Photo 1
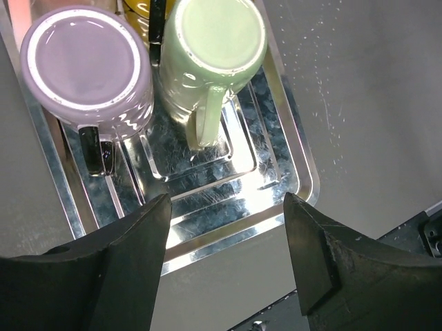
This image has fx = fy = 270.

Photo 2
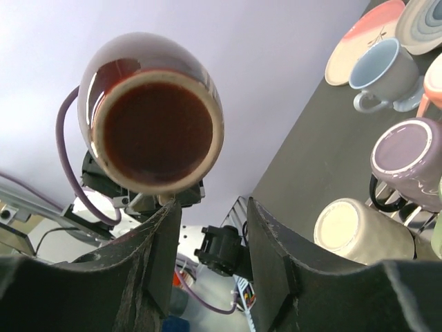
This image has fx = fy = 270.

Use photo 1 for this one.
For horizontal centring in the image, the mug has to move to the right.
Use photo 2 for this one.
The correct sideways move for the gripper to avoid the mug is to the left.
